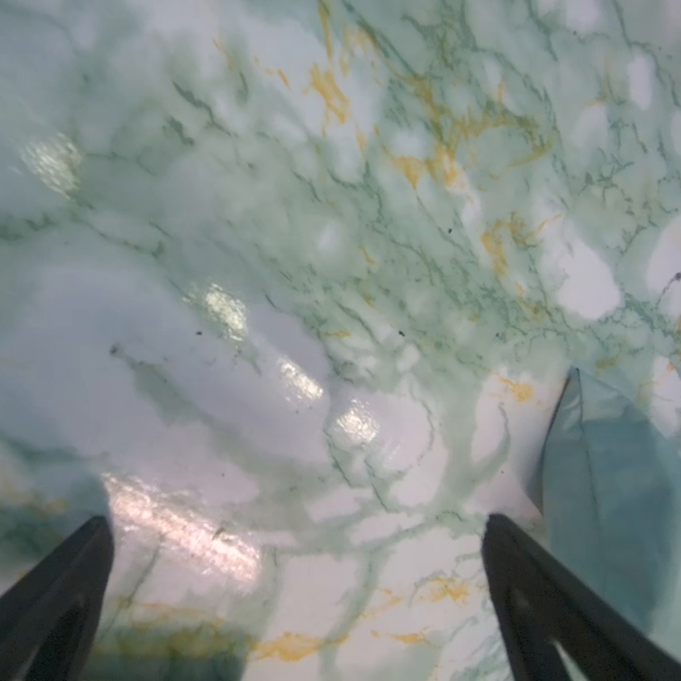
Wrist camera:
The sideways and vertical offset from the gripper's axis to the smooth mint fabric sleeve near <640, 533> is 0.117 m right and 0.029 m down.
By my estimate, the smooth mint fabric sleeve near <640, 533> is 0.127 m from the camera.
